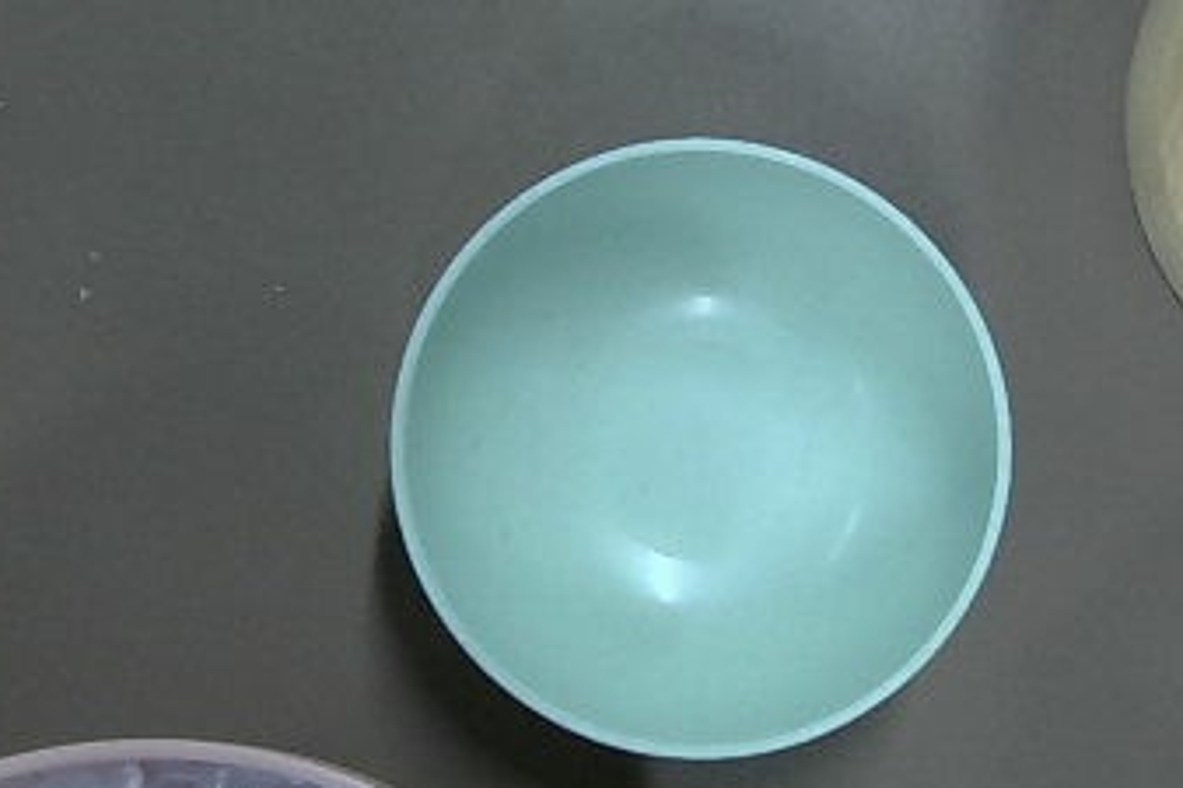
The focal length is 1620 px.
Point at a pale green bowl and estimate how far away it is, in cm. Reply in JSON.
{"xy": [705, 422], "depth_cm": 39.7}
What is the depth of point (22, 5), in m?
0.390
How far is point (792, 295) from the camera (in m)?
0.385
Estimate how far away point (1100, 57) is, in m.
0.417
